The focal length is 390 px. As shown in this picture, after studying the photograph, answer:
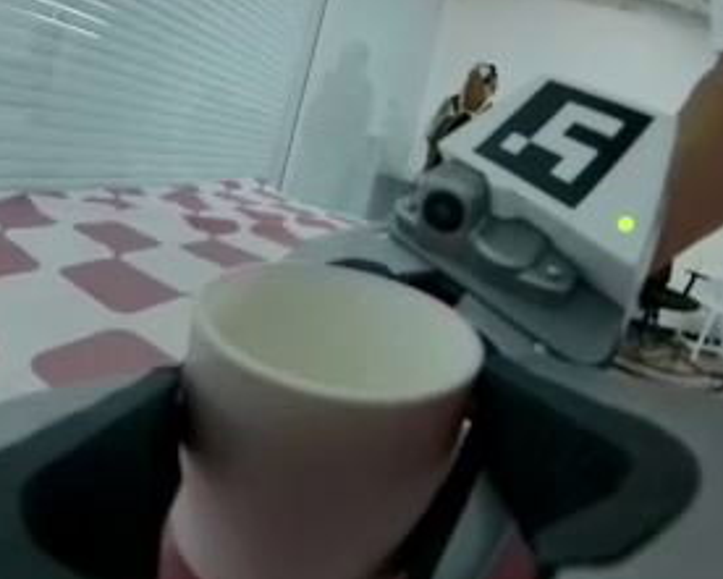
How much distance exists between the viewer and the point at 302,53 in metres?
0.929

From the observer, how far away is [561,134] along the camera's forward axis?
12.9 cm

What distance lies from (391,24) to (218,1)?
1311 mm

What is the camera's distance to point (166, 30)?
48.1cm

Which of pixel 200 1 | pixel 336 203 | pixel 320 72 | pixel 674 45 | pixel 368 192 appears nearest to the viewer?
pixel 200 1

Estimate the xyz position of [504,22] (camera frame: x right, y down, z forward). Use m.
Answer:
(1.315, -2.227, 2.814)

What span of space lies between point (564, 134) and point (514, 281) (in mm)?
56

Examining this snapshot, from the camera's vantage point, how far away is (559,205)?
120 millimetres

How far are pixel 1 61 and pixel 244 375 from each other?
0.491m

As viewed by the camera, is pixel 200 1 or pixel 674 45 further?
pixel 674 45

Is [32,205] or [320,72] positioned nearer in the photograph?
[32,205]

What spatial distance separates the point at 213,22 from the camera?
22.38 inches

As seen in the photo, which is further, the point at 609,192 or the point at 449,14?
the point at 449,14

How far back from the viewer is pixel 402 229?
16.6 cm

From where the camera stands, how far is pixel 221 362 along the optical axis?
8.1 centimetres

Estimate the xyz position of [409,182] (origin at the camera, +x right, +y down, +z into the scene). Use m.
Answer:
(0.395, -0.834, 3.034)

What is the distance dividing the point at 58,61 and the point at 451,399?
0.554 metres

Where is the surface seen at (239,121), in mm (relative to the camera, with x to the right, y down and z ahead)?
(-270, -364, 788)

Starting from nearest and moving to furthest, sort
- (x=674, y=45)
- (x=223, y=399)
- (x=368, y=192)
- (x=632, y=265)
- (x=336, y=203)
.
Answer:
(x=223, y=399), (x=632, y=265), (x=336, y=203), (x=368, y=192), (x=674, y=45)

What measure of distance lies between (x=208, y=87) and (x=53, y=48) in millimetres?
338

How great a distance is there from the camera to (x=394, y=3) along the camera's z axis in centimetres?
150.1

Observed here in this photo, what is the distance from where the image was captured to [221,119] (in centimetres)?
71.8

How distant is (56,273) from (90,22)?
360 millimetres
